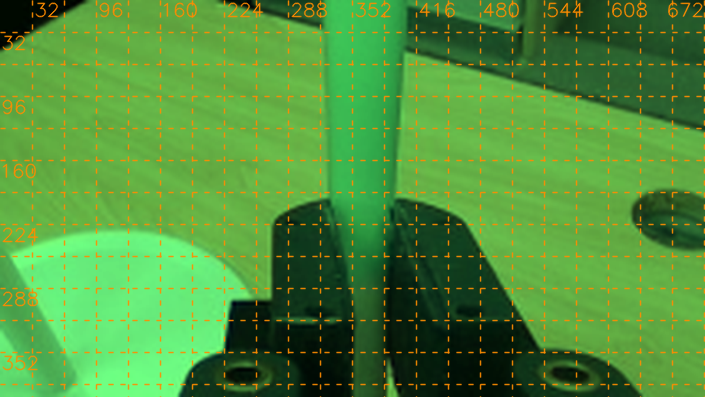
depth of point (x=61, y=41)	62.3 cm
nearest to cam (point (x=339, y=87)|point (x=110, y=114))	Point (x=339, y=87)
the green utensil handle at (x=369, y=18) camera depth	8.6 cm
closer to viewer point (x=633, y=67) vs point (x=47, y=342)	Point (x=47, y=342)
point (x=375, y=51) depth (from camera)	8.9 cm
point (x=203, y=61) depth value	57.9 cm
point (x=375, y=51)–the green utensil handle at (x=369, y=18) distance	0.4 cm
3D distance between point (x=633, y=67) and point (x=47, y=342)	146.4 cm
